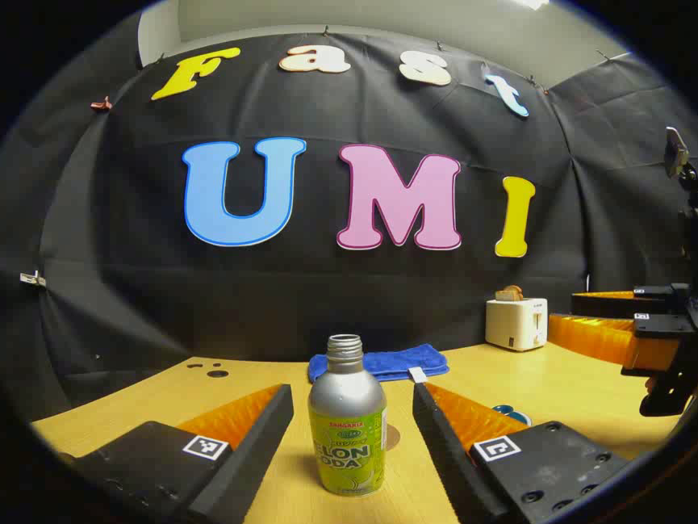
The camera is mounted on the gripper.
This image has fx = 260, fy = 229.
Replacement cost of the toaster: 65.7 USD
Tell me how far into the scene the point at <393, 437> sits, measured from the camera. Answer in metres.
0.217
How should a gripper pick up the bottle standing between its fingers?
Grip its body gently, keeping it upright
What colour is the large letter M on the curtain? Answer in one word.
Pink
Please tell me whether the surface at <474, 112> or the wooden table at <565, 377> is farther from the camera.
surface at <474, 112>
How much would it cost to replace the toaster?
65.7 USD
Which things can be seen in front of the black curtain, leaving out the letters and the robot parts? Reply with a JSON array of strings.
["bottle", "cloth", "toaster", "table"]
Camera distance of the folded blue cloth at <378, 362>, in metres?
0.449
